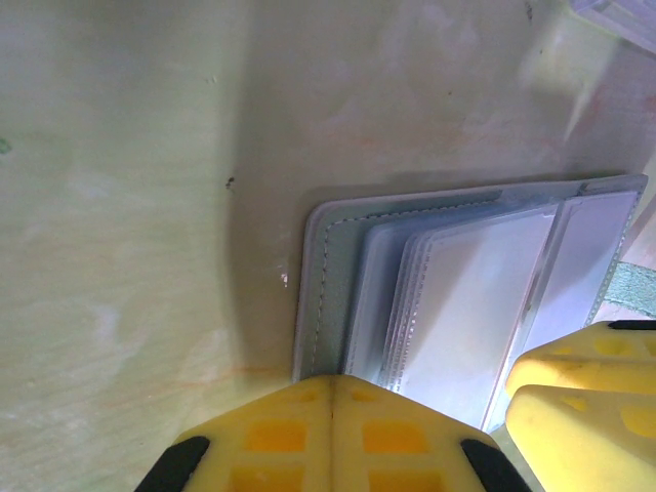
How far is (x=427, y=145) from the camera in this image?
87mm

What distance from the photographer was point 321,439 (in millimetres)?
64

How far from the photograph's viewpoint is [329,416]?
0.232ft

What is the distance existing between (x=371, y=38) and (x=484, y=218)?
4.8 centimetres

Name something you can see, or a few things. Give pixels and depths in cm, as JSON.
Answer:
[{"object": "card holder", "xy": [333, 267], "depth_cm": 8.0}]

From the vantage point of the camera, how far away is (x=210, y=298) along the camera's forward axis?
71 mm

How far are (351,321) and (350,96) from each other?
0.148 feet

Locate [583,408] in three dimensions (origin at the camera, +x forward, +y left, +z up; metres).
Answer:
(0.097, -0.062, -0.040)

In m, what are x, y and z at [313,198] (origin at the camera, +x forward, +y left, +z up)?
(0.075, 0.003, 0.009)

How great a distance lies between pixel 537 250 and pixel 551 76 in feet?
0.154

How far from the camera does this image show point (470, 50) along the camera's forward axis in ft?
0.276

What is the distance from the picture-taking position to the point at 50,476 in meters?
0.066

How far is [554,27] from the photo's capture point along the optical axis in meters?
0.097

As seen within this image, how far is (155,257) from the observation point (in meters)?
0.062

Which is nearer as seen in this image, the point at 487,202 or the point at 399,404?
the point at 399,404

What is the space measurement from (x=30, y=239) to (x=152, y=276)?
1.7cm

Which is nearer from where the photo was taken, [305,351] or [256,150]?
[256,150]

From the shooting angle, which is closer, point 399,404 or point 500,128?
point 399,404
